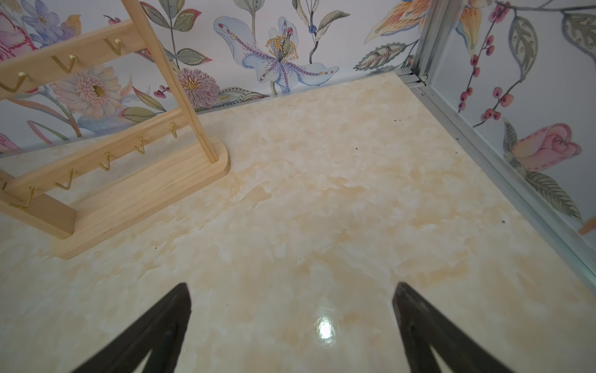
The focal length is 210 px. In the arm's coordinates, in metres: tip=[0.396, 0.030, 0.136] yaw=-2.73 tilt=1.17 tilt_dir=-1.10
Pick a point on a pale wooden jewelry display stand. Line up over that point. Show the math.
Pale wooden jewelry display stand: at (83, 223)
Going straight down, the gripper lands at: (310, 333)
Error right in the picture ≈ -0.301 m
Error up in the picture ≈ 0.114 m
Picture right, in the arm's axes = (cos(yaw), sin(yaw)) = (cos(-2.73), sin(-2.73)) = (-0.916, -0.400)
Picture up, in the arm's axes = (-sin(yaw), cos(yaw)) = (0.400, -0.916)
Move = error right · picture right + error up · picture up = -0.301 · (-0.916, -0.400) + 0.114 · (0.400, -0.916) = (0.321, 0.016) m
Goal = tip + move = (0.396, 0.030) + (0.321, 0.016) = (0.717, 0.046) m
Length of the move = √(0.321² + 0.016²) = 0.321 m
Lined up before the move (within 0.02 m)? 0.321 ≥ 0.02, so no
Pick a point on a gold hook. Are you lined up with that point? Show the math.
Gold hook: at (71, 170)
Going straight down, the gripper lands at: (310, 333)
Error right in the picture ≈ -0.257 m
Error up in the picture ≈ 0.133 m
Picture right, in the arm's axes = (cos(yaw), sin(yaw)) = (cos(-2.73), sin(-2.73)) = (-0.916, -0.400)
Picture up, in the arm's axes = (-sin(yaw), cos(yaw)) = (0.400, -0.916)
Move = error right · picture right + error up · picture up = -0.257 · (-0.916, -0.400) + 0.133 · (0.400, -0.916) = (0.289, -0.019) m
Goal = tip + move = (0.396, 0.030) + (0.289, -0.019) = (0.685, 0.011) m
Length of the move = √(0.289² + (-0.019)²) = 0.290 m
Lined up (within 0.02 m)? 0.290 ≥ 0.02, so no
